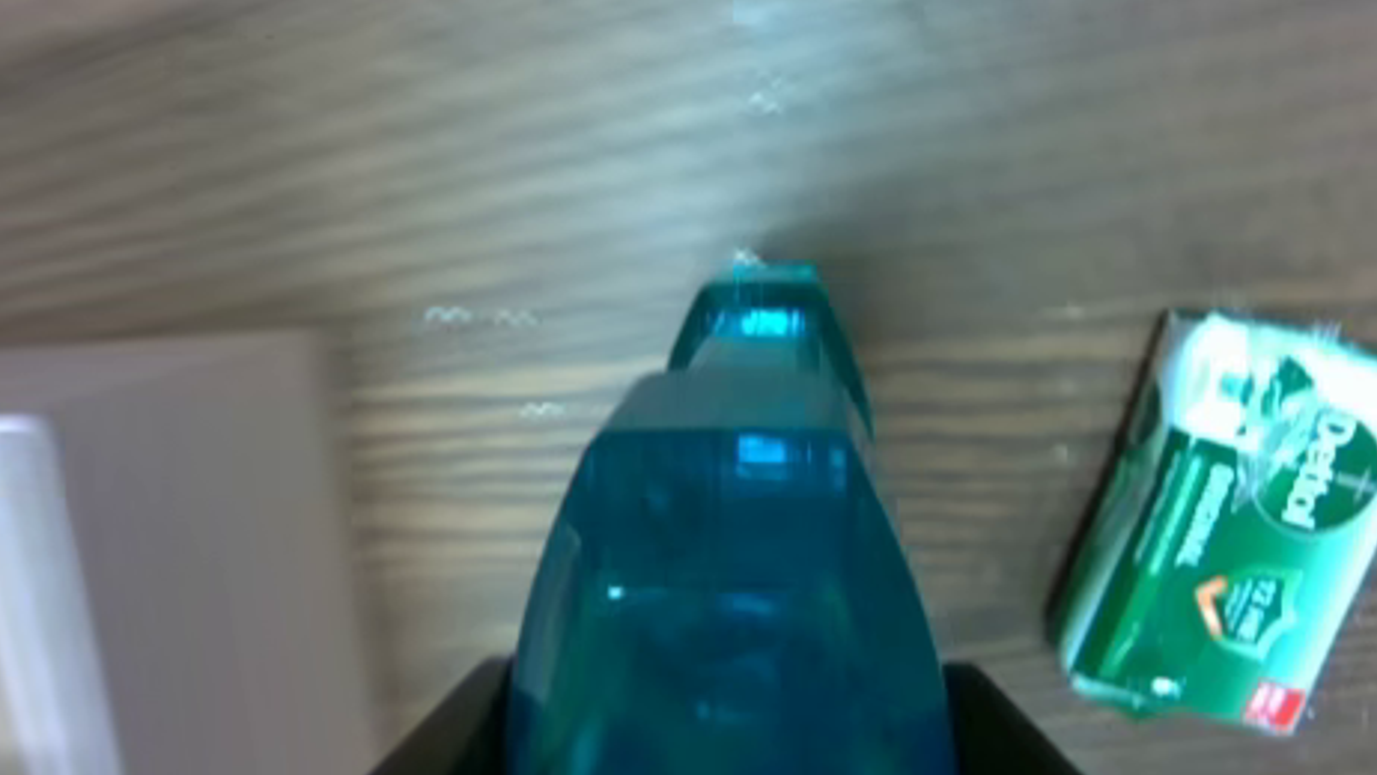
<question>When handing tools across in bottom-to-top image order, which of the teal bottle at (728, 722) or the green packet at (1280, 427) passes over last?</question>
<answer>the green packet</answer>
<question>With one ping from a sonar on the camera, would it pick up the echo off the teal bottle at (728, 722) before the one off the green packet at (1280, 427)?</question>
<answer>yes</answer>
<question>Is `depth(the teal bottle at (728, 722)) - depth(the green packet at (1280, 427))` negative or positive?</question>
<answer>negative</answer>
<question>To push the green packet at (1280, 427) aside, should the gripper travel along the right or left part of the frame?</question>
<answer>right</answer>
<question>Horizontally speaking, is the teal bottle at (728, 722) between the green packet at (1280, 427) and the right edge of the image?</question>
<answer>no</answer>
